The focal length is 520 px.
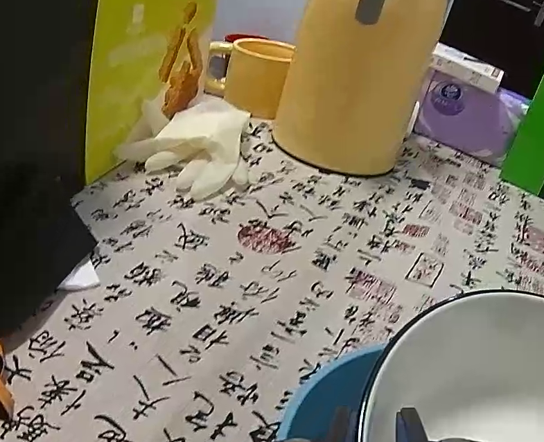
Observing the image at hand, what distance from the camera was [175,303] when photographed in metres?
0.33

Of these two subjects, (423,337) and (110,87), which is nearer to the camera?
(423,337)

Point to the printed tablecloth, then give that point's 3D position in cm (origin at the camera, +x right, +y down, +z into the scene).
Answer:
(243, 274), at (-2.1, 3.8, 37.1)

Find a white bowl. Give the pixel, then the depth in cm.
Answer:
[527,385], 16.5 cm

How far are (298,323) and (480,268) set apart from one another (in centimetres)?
20.1

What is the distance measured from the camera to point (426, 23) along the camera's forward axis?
1.545 ft

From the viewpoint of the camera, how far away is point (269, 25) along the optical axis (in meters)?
3.00

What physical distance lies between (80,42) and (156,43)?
0.387 feet

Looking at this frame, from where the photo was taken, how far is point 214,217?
421 mm

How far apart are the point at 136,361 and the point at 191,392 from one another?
39 mm

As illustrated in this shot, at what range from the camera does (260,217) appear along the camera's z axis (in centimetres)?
44.1

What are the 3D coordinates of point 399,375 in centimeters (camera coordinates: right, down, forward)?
(3.7, 4.6, 14.6)

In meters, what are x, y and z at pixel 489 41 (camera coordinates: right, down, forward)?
(1.971, -1.777, 4.430)

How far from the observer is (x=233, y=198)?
0.45m

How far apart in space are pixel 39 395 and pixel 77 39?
238 millimetres

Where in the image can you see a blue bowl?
(323, 395)

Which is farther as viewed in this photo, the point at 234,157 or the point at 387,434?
the point at 234,157

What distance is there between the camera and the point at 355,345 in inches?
12.96

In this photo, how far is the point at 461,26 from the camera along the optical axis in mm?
4497

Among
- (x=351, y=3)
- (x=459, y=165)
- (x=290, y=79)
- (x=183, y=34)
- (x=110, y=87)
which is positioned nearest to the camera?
(x=110, y=87)
